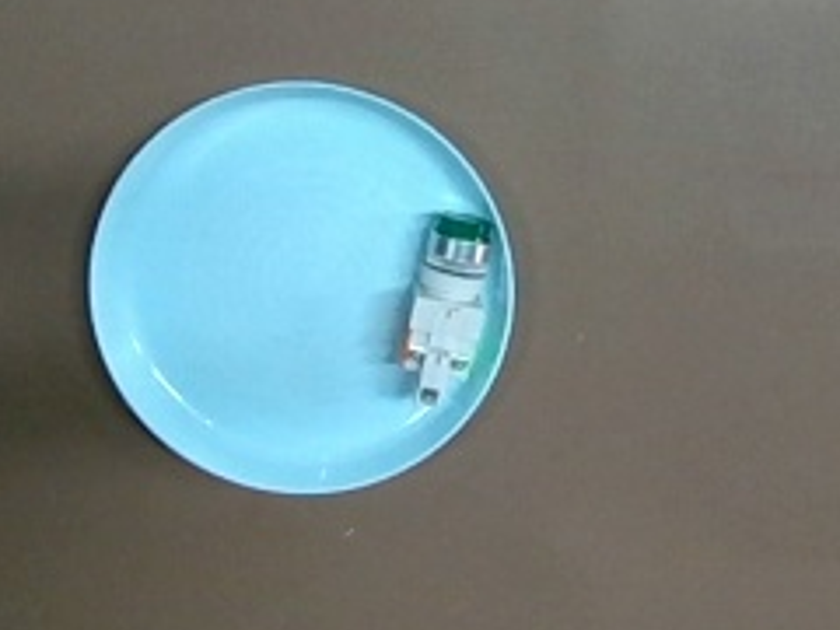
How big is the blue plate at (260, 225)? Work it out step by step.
True size ≈ 18.4 cm
Edge pixels: (92, 287), (512, 287)
Apparent size = 512 − 92 = 420 px
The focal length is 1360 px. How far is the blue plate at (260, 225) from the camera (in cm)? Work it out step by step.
Depth = focal length × true size / apparent size = 1360 × 18.4 / 420 = 59.6 cm
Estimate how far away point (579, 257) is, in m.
0.61
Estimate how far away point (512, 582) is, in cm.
63.0
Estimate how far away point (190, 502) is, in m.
0.62
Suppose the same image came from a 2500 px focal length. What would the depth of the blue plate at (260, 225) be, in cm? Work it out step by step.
Depth = focal length × true size / apparent size = 2500 × 18.4 / 420 = 109.5 cm
